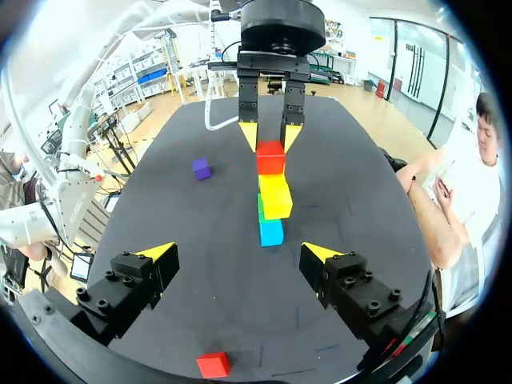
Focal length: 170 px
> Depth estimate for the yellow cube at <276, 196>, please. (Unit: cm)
18.5 centimeters from the camera.
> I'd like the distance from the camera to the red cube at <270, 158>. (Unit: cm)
I'd say 18.6 centimeters.
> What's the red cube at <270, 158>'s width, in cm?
Approximately 3.2 centimeters.
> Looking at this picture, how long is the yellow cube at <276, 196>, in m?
My estimate is 0.054 meters.
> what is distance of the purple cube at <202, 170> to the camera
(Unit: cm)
It's 32.2 centimeters away.
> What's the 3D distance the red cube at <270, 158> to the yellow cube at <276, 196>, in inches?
It comes to 1.7 inches.
